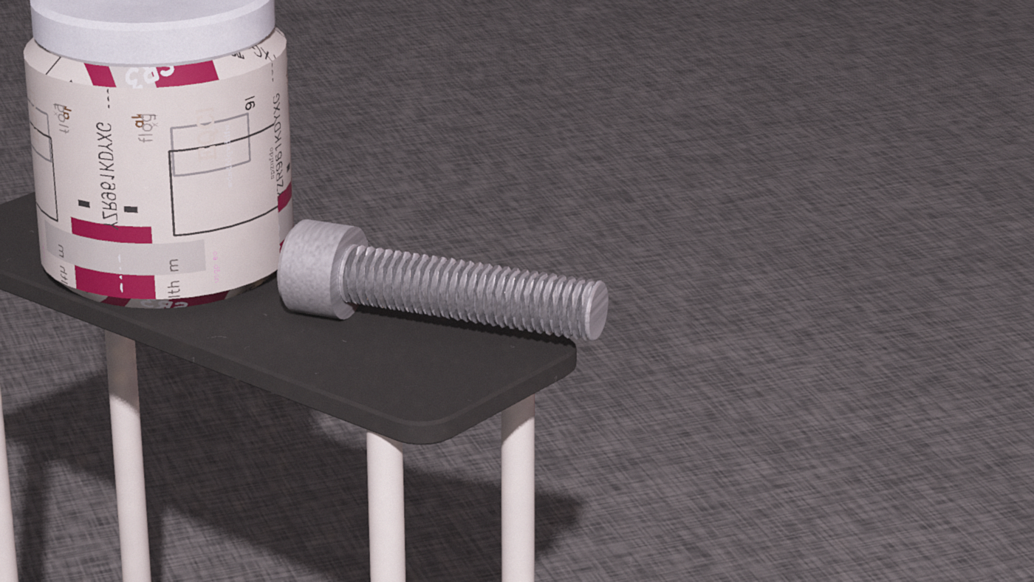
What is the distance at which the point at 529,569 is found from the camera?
0.87 m

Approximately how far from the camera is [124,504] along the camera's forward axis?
1.00m

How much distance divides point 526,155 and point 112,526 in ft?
1.74

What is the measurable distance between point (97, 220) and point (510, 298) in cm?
14.0

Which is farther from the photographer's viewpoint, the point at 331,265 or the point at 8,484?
the point at 8,484

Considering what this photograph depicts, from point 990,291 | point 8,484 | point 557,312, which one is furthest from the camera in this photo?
point 990,291

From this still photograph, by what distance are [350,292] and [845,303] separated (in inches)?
24.97

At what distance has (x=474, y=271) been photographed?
82.1cm

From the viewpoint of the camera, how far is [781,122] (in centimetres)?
169.4

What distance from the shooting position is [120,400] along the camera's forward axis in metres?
0.98

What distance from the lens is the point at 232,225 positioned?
846 mm

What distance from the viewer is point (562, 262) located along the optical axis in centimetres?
147.6

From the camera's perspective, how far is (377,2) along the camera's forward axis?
1.95 meters

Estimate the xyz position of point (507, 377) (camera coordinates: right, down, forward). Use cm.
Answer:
(-0.3, 2.7, 80.4)

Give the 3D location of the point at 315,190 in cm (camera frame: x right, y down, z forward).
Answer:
(-12.5, -6.3, 158.3)

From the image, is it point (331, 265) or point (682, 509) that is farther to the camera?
point (682, 509)

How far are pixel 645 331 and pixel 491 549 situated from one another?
0.26m

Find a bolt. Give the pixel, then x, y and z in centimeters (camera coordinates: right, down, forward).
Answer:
(430, 286), at (-2.8, -0.2, 82.2)
